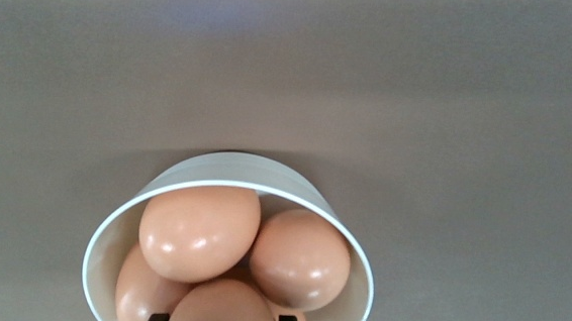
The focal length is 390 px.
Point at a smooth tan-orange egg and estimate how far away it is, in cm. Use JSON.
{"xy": [299, 262], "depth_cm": 14.9}
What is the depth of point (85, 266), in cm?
15.4
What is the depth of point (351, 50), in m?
0.15
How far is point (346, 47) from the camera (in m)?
0.15
